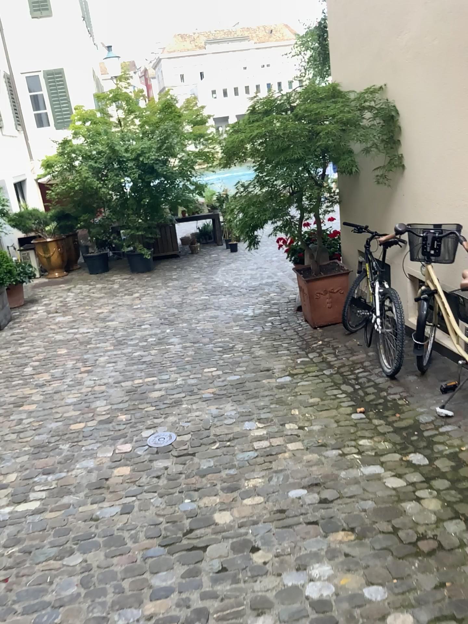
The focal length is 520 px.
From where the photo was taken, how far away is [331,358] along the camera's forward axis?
450cm

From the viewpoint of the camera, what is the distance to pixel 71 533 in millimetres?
2547

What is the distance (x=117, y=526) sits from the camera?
2.56 m

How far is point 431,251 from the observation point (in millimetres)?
3459

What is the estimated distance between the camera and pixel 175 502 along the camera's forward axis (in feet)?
8.87

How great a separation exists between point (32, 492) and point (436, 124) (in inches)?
137

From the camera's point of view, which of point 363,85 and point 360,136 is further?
point 363,85

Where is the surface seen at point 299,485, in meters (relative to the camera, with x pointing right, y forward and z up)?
(0.35, 2.73, -0.95)

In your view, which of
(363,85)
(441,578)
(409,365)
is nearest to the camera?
(441,578)

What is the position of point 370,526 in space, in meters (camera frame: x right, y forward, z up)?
(0.63, 2.37, -1.01)

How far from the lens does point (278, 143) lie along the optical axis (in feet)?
14.5

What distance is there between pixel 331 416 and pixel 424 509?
1068mm

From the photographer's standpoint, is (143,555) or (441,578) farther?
(143,555)

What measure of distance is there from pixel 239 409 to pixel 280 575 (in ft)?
5.39

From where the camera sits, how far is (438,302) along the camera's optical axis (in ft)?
11.3

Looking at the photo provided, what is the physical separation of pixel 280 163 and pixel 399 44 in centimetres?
126

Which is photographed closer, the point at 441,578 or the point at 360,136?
the point at 441,578

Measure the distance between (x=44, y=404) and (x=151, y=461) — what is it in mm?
1440

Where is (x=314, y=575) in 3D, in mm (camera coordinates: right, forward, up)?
(331, 2113, -1097)

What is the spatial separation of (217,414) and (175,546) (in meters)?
1.36

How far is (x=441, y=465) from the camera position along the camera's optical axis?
109 inches

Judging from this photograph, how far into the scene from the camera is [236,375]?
4.39 meters

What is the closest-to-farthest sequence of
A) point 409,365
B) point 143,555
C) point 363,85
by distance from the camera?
point 143,555 < point 409,365 < point 363,85
